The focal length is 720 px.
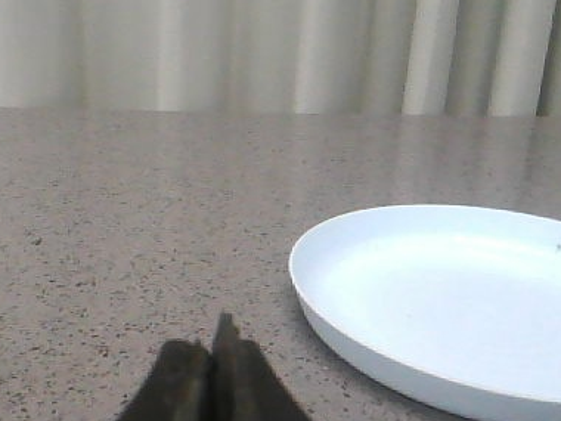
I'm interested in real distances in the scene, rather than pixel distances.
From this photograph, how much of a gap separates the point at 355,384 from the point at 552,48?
0.57 metres

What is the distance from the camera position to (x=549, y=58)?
2.479ft

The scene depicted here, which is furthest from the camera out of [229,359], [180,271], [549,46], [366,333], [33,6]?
[549,46]

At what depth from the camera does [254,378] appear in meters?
0.10

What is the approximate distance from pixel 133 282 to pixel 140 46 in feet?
1.27

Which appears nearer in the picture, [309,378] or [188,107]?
[309,378]

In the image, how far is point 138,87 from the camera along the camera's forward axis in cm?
68.9

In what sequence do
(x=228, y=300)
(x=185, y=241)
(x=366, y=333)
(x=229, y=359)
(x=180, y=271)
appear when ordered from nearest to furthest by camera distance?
(x=229, y=359), (x=366, y=333), (x=228, y=300), (x=180, y=271), (x=185, y=241)

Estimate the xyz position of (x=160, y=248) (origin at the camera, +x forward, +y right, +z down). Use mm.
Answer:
(386, -65, 21)

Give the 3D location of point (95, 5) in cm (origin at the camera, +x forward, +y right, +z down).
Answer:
(66.7, -17.2, -19.1)

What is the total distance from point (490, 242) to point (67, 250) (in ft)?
0.75

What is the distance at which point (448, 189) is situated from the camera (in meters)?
0.51

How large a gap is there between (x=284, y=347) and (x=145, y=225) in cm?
14.9

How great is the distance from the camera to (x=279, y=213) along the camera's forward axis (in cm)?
44.9

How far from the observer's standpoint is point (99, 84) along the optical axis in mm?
692

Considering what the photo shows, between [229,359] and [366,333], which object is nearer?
[229,359]

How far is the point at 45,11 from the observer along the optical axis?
0.65 m

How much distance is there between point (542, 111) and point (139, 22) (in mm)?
421

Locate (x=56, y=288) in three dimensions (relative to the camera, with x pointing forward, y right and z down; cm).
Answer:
(33.4, -10.6, 3.7)

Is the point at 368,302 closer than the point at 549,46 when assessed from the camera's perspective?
Yes

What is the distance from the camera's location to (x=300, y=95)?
708 millimetres

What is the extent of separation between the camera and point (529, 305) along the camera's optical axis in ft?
1.16

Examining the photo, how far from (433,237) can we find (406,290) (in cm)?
6.1
